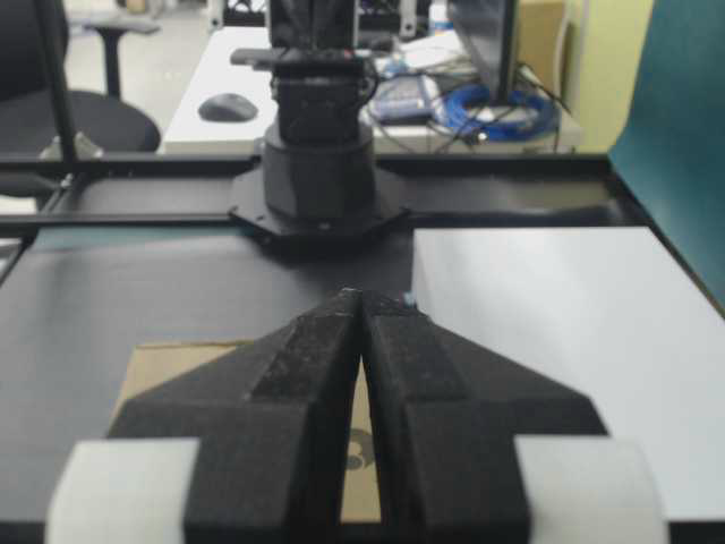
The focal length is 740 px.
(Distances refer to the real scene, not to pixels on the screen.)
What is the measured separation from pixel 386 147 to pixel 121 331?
0.579 m

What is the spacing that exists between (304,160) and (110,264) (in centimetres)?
23.0

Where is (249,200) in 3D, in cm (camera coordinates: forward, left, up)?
(81.7, 12.0, 9.2)

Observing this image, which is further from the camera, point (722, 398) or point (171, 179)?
point (171, 179)

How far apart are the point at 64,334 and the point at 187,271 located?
144 millimetres

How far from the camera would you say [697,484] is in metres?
0.335

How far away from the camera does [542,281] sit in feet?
1.612

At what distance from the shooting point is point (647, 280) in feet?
1.615

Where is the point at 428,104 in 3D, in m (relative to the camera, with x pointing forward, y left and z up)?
(1.222, -0.118, 0.295)

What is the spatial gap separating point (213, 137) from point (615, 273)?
0.786m

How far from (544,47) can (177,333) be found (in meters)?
1.593

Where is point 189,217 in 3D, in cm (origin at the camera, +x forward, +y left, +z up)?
(84.6, 19.3, 7.5)

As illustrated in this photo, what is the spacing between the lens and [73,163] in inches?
37.29

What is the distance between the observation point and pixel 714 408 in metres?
0.380

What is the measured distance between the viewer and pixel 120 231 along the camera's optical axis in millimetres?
818

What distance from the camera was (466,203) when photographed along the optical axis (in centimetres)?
89.8

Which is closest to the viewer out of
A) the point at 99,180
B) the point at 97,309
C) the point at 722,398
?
the point at 722,398

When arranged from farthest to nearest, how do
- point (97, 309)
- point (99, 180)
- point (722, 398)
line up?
point (99, 180) > point (97, 309) > point (722, 398)

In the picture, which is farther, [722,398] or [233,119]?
[233,119]

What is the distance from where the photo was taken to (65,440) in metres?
0.531

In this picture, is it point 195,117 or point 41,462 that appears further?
point 195,117

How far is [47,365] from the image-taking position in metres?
0.606

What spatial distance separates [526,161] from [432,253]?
0.504 metres
